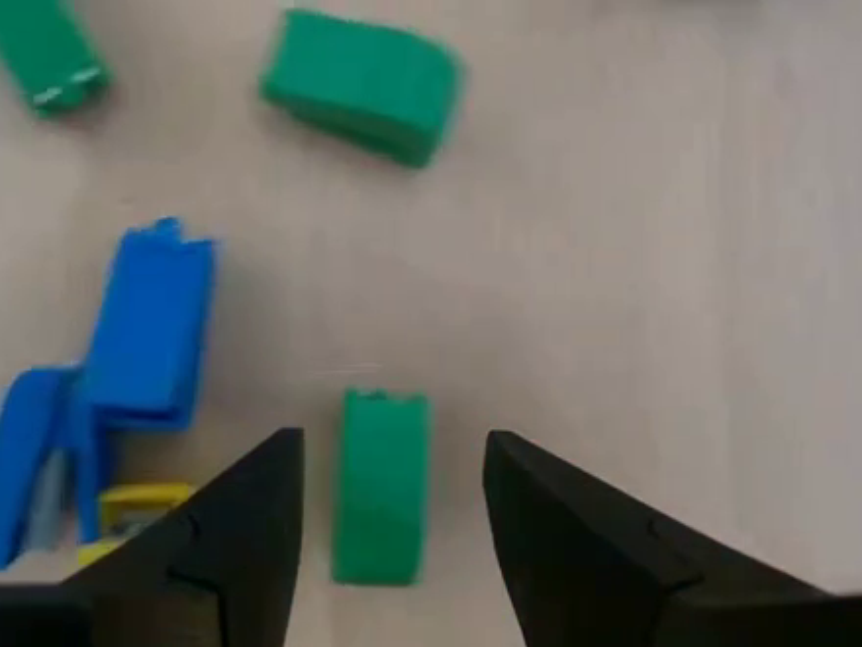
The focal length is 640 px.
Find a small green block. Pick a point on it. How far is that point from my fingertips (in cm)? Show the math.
Where the fingertips would meet: pixel (404, 462), depth ≈ 10.9 cm
Small green block: pixel (359, 77), depth ≈ 12.0 cm
Ahead = object depth - fingertip depth = 12.0 - 10.9 = 1.1 cm
Right of the fingertips ≈ -0.7 cm
Down from the fingertips ≈ -7.1 cm
Total distance = √(ahead² + right² + down²) = √(1.1² + (-0.7)² + (-7.1)²) = 7.2 cm
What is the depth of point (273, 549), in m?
0.081
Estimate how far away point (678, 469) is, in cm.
14.2
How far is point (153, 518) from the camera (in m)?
0.123
